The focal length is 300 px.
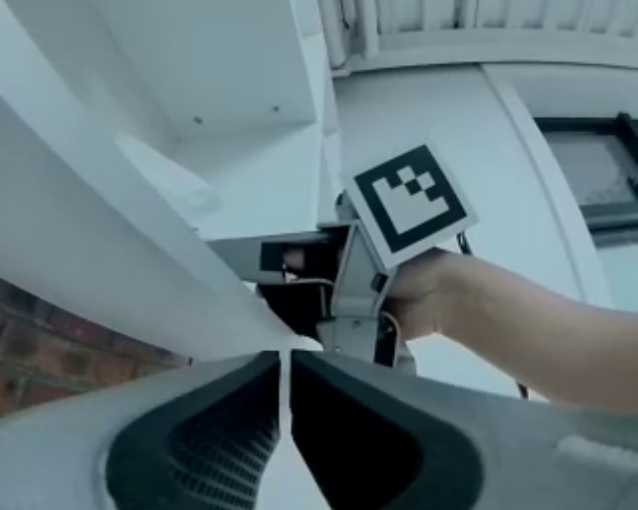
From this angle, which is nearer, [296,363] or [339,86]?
[296,363]

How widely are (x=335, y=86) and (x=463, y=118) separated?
682 mm

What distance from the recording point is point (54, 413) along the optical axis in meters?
0.057

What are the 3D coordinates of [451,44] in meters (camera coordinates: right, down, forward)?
(0.722, -1.069, 1.279)

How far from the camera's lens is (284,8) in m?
0.264

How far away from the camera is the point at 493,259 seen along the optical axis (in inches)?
37.67

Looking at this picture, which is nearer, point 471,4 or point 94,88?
point 94,88

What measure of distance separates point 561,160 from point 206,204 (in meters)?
1.861

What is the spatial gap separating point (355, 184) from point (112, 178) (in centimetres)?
13.0

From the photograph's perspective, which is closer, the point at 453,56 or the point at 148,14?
the point at 148,14

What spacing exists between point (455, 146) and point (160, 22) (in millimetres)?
1207

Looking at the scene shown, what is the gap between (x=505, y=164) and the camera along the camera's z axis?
43.23 inches

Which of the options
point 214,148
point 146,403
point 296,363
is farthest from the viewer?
point 214,148

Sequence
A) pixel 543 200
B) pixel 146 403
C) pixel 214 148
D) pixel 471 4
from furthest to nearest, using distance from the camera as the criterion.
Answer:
1. pixel 471 4
2. pixel 543 200
3. pixel 214 148
4. pixel 146 403

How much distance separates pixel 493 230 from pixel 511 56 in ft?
3.582

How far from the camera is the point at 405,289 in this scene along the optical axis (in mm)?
190

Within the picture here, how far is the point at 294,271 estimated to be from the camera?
201 mm

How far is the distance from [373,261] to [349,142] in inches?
47.63

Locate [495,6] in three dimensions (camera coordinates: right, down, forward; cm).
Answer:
(99.6, -128.7, 117.4)

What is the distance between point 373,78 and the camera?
1437 millimetres

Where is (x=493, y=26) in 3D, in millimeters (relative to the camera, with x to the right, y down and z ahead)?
(1026, -1239, 1285)

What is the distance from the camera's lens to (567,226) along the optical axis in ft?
3.075

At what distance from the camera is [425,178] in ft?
0.549
